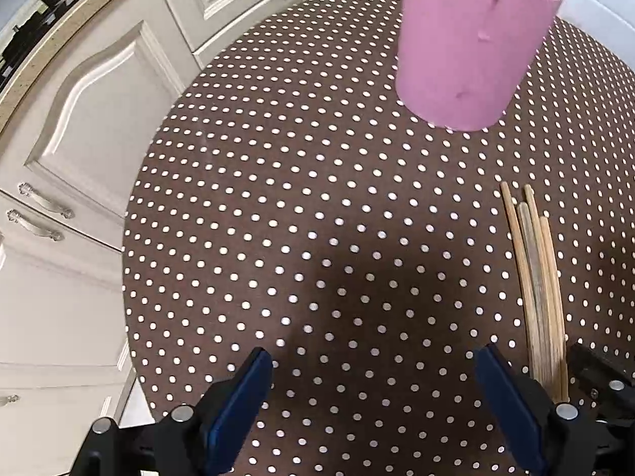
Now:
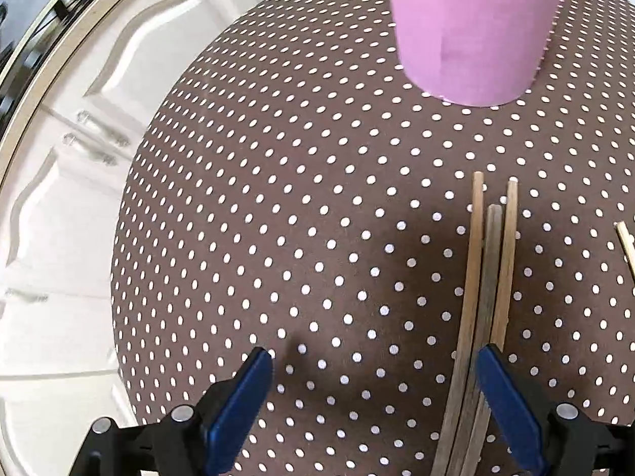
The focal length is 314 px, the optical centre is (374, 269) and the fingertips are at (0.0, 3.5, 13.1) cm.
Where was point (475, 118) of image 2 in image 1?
[474, 140]
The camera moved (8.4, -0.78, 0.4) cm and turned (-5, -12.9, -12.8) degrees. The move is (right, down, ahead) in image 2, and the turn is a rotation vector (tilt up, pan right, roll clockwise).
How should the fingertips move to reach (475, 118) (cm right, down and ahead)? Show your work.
In image 1: (474, 140)
Lens distortion: too large to triangulate
Depth by eye ≈ 14.5 cm
Right of the camera ≈ 5.3 cm
Down from the camera ≈ -7.9 cm
From the fingertips = (right, down, depth) - fingertips = (5.3, -7.9, 14.5) - (0.0, 3.5, 13.1) = (5.3, -11.4, 1.4) cm
Is that point where the fingertips would close? no
